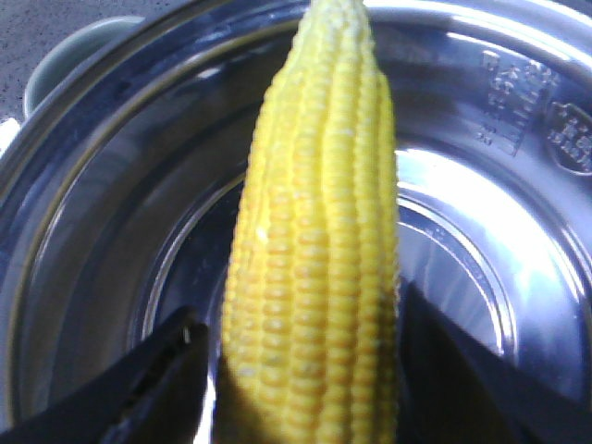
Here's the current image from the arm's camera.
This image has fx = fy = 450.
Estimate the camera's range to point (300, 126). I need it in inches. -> 4.1 inches
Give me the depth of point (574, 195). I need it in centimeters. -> 16.3 centimeters
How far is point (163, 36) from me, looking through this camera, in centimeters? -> 17.3 centimeters
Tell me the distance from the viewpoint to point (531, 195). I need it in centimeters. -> 17.9 centimeters
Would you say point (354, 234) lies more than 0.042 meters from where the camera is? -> yep
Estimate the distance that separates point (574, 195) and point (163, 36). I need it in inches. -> 6.3 inches
